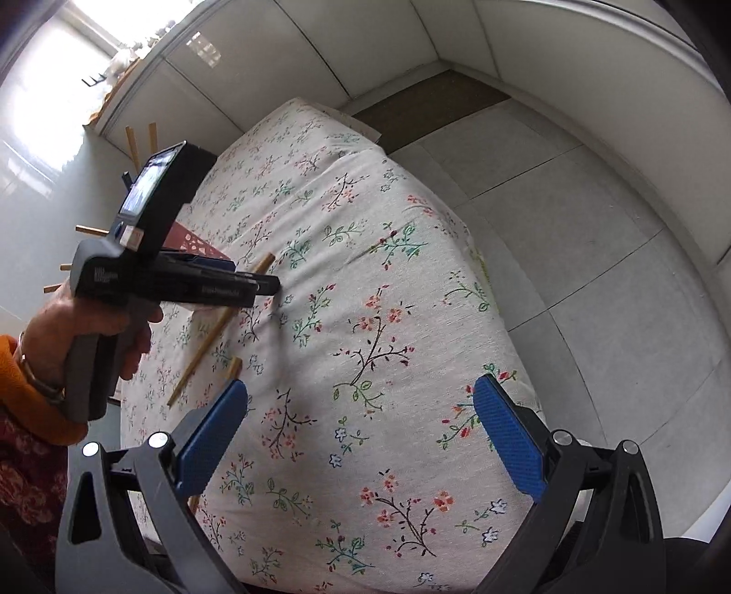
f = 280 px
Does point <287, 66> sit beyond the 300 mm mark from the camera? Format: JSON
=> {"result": true}
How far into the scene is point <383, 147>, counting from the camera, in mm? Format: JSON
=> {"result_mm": 782}
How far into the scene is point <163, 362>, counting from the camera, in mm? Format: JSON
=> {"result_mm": 325}
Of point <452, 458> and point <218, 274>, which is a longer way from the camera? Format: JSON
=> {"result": "point <218, 274>"}
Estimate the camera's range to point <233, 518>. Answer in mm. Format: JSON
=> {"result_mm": 172}
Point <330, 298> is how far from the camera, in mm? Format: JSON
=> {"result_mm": 213}
